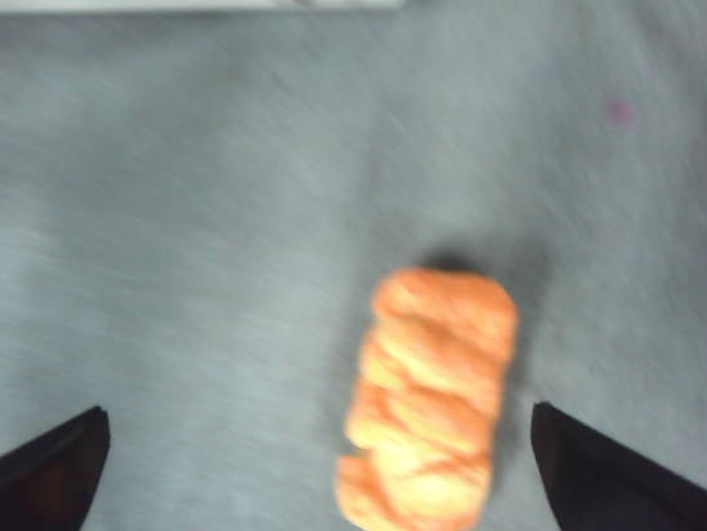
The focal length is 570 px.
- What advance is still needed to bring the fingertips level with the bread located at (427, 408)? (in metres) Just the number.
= 0.081
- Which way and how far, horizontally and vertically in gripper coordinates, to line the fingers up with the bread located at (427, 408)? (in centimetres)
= right by 4.0, then down by 5.0
